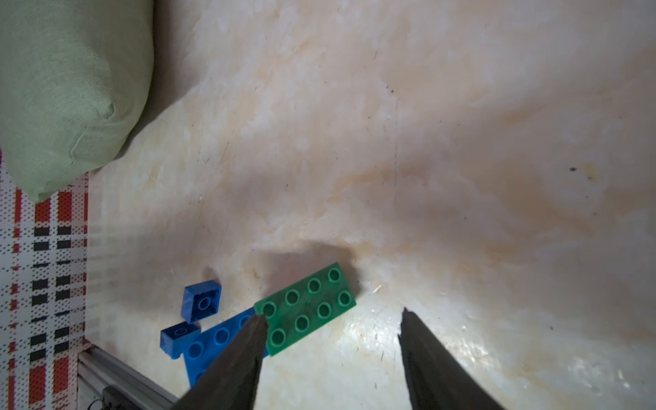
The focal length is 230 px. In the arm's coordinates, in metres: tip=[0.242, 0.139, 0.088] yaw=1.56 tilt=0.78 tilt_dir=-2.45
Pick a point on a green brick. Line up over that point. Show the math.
Green brick: at (306, 309)
Going straight down, the gripper lands at: (393, 289)
Error right in the image ≈ -0.048 m
Error up in the image ≈ -0.013 m
Image right, in the arm's axes = (cos(yaw), sin(yaw)) = (cos(1.56), sin(1.56)) = (0.011, 1.000)
Image up, in the arm's axes = (-sin(yaw), cos(yaw)) = (-1.000, 0.011)
Move = error right × image right + error up × image up = -0.048 × (0.011, 1.000) + (-0.013) × (-1.000, 0.011) = (0.012, -0.048) m
Target = tip + move = (0.242, 0.139) + (0.012, -0.048) = (0.254, 0.091) m
Distance to move = √(0.012² + (-0.048)²) = 0.049 m
Already lined up (within 0.02 m)? 0.049 ≥ 0.02, so no
